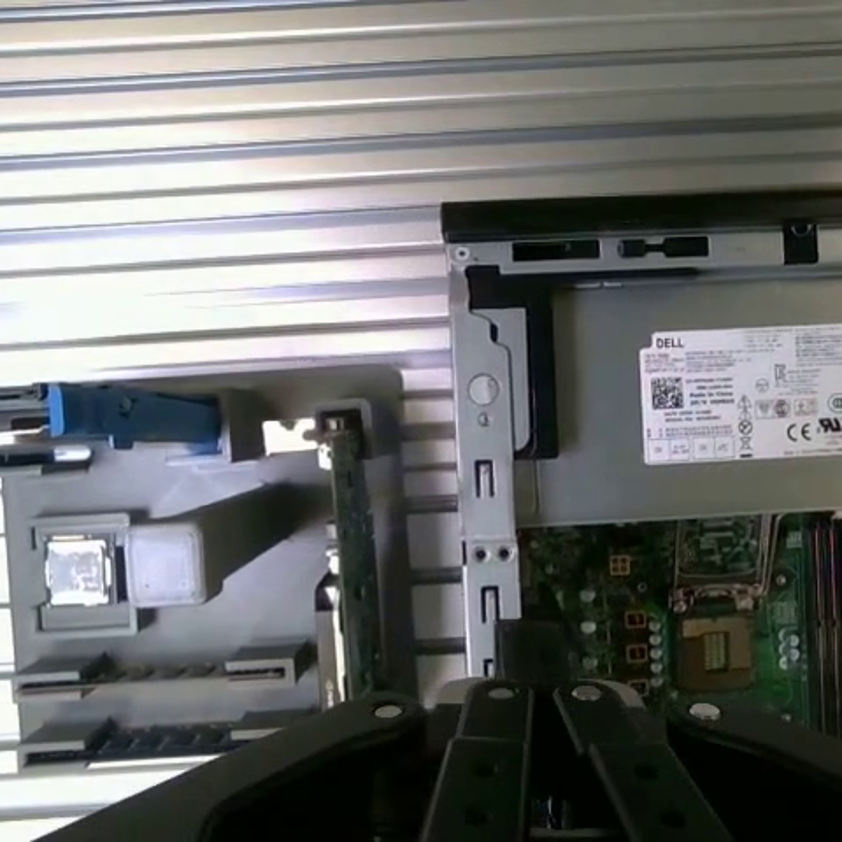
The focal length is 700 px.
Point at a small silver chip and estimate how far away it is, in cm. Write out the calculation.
Pixel: (79, 562)
Endpoints: (78, 537), (78, 606)
Span in the image = 606 - 537 = 69 px
True span ~ 3.6 cm
Distance = focal length * true span / span in the image = 700 * 3.6 / 69 = 36.5 cm
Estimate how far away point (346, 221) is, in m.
0.38
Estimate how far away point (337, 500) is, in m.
0.29
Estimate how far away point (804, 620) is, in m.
0.37
